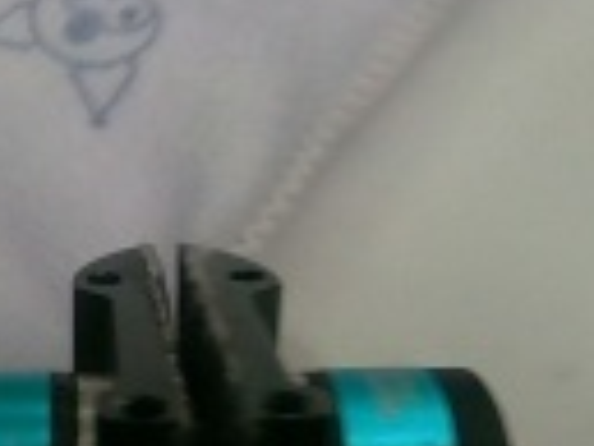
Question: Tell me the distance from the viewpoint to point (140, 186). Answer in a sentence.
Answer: Relative to the camera, point (140, 186) sits at a depth of 127 millimetres.

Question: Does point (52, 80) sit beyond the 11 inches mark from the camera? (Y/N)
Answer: N

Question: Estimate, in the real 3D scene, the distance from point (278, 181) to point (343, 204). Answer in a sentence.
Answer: The distance separating point (278, 181) and point (343, 204) is roughly 8 millimetres.

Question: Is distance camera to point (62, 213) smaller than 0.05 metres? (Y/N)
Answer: N

